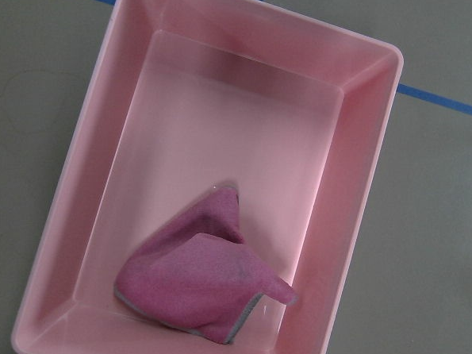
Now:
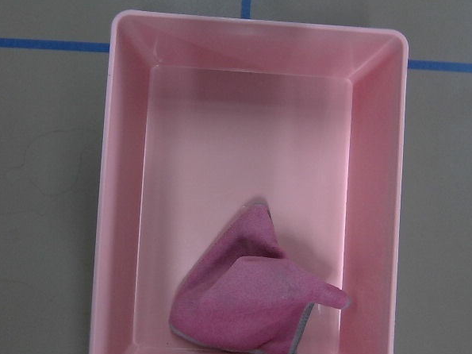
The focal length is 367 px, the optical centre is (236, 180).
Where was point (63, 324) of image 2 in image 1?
[5, 264]
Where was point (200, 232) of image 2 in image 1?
[165, 203]
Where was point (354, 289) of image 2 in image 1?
[302, 288]
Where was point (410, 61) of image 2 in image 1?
[401, 85]
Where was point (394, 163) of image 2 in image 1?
[366, 171]
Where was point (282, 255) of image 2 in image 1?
[240, 241]
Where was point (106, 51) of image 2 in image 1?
[112, 3]
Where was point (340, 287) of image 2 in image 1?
[290, 284]
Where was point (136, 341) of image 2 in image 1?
[76, 297]
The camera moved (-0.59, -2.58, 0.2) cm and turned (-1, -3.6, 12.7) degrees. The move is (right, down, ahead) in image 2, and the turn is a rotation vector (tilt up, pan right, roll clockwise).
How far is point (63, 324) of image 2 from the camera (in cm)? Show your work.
In image 1: (5, 264)
Lens distortion: small
Corrected for the turn = (5, 264) rotated by (1, 3.6, -12.7) degrees = (59, 299)
Shift in y = 299 − 324 = -25 px
Pixels from centre = 299 − 180 = 119 px
Depth = (focal length × move down − pixels from centre × move ahead) ÷ shift = (367 × (-2.58) − 119 × 0.2) ÷ (-25) = (-946.86 − 23.8) ÷ (-25) = -970.66 ÷ (-25) = 38.8 cm
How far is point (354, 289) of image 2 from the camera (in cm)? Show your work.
In image 1: (302, 288)
Lens distortion: small
Corrected for the turn = (302, 288) rotated by (1, 3.6, -12.7) degrees = (347, 263)
Shift in y = 263 − 289 = -26 px
Pixels from centre = 263 − 180 = 83 px
Depth = (focal length × move down − pixels from centre × move ahead) ÷ shift = (367 × (-2.58) − 83 × 0.2) ÷ (-26) = (-946.86 − 16.6) ÷ (-26) = -963.46 ÷ (-26) = 37.1 cm
